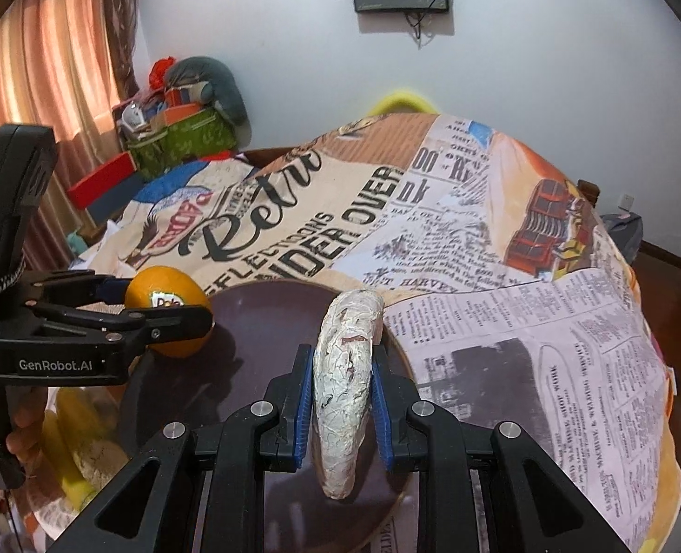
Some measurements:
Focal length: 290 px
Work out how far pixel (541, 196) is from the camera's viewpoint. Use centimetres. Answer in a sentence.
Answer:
Pixel (541, 196) has a depth from the camera of 31.9 cm.
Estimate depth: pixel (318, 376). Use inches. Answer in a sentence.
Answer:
Along the camera's viewing axis, pixel (318, 376) is 3.8 in out.
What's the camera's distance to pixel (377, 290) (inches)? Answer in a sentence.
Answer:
Pixel (377, 290) lies at roughly 9.0 in from the camera.
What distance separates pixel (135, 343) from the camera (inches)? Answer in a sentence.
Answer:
The estimated depth of pixel (135, 343) from the camera is 3.8 in.
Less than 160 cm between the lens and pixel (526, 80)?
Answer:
yes
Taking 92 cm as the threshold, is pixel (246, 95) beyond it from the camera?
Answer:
yes
